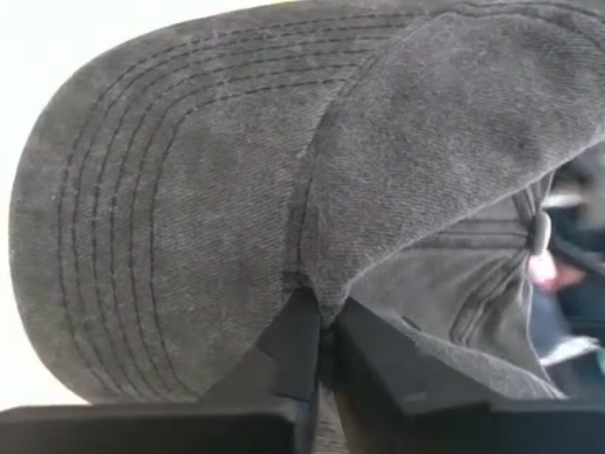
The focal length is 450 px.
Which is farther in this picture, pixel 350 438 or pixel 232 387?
pixel 350 438

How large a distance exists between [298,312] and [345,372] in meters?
0.015

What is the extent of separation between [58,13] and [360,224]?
0.349 m

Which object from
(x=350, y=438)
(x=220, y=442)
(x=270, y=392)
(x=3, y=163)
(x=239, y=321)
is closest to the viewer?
(x=220, y=442)

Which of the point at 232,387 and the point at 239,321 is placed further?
the point at 239,321

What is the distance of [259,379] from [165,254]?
5.4 cm

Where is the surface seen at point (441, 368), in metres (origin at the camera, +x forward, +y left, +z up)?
(0.068, -0.021, -0.021)

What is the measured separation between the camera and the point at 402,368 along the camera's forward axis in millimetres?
67

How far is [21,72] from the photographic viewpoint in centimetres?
31.1

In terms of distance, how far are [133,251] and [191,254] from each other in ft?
0.048

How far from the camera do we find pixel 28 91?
0.313 meters

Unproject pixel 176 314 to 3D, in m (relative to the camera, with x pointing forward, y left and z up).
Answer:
(0.108, 0.031, -0.022)

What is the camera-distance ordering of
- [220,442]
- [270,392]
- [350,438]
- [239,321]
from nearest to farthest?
1. [220,442]
2. [270,392]
3. [350,438]
4. [239,321]

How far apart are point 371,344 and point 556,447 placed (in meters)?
0.040

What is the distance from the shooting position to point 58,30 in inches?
12.96

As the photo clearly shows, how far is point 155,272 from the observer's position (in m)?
0.108

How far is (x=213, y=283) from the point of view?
10.7cm

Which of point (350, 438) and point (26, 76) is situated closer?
point (350, 438)

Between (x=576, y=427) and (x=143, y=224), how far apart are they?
96 millimetres

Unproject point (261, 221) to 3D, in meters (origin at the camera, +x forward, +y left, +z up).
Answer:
(0.106, 0.010, 0.001)

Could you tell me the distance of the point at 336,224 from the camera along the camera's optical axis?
100mm

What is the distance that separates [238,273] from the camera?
10.7 centimetres

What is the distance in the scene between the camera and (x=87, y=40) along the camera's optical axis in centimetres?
34.3
